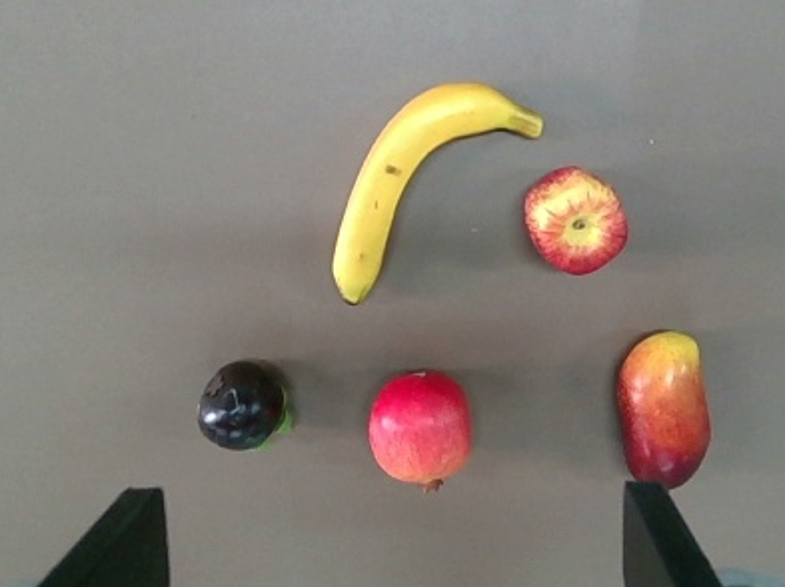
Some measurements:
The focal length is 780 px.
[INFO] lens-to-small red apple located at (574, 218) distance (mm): 518
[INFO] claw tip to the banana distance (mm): 388
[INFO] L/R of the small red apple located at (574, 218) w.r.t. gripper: right
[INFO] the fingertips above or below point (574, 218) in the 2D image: below
